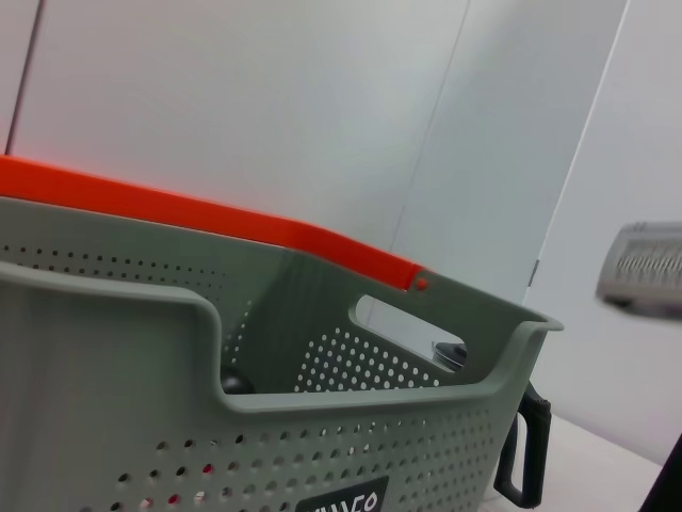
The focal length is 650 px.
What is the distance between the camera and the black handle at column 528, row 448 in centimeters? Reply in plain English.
It's 55 cm away.

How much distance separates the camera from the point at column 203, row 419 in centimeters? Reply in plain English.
That's 22 cm.

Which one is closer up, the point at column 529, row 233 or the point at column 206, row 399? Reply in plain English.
The point at column 206, row 399 is closer to the camera.

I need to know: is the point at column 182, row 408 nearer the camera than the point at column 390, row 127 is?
Yep

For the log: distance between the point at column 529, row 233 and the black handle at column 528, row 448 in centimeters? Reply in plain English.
Just about 46 cm.

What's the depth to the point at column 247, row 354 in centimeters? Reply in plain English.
Roughly 54 cm.

